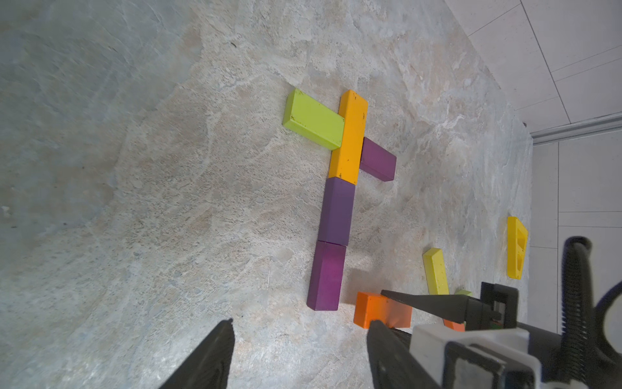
1. which direction should the robot hand go, and how much, to face the golden block at (x=350, y=138) straight on
4.9cm right and 4.4cm up
2. From the wrist camera view, is the dark purple block at (x=336, y=210) on the gripper's left side? (yes/no)
no
3. What translation, sideways and vertical only, points the jaws at the lime block at (x=314, y=118)?
1.1cm right and 6.4cm up
4. Relative to my gripper, is the magenta block at (x=326, y=276) on the left or the right?
right
5. What's the approach-axis offset to the golden block at (x=350, y=138) from the fingertips?
~16.5cm
